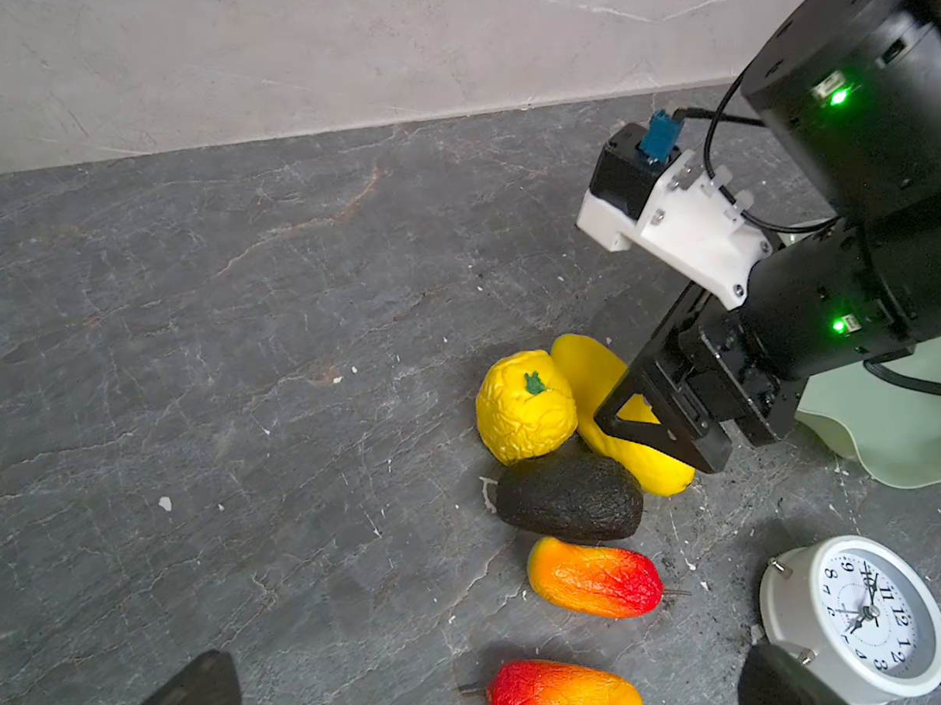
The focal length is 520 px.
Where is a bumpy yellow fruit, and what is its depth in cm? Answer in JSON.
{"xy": [525, 403], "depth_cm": 32.3}
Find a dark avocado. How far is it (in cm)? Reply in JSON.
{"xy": [571, 496], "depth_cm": 31.3}
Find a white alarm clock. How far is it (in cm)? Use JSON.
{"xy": [850, 610], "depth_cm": 29.9}
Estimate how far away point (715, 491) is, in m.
0.368
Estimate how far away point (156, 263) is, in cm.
42.7
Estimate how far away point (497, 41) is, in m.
0.527
